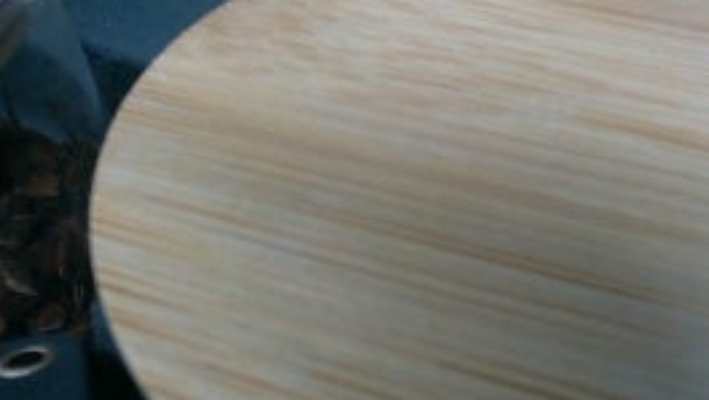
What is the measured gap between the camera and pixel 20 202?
0.10 meters

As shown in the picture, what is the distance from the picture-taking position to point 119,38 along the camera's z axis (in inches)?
9.19

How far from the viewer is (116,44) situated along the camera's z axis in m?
0.23

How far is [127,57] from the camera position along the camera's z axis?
226 millimetres

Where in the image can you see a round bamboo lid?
(522, 226)
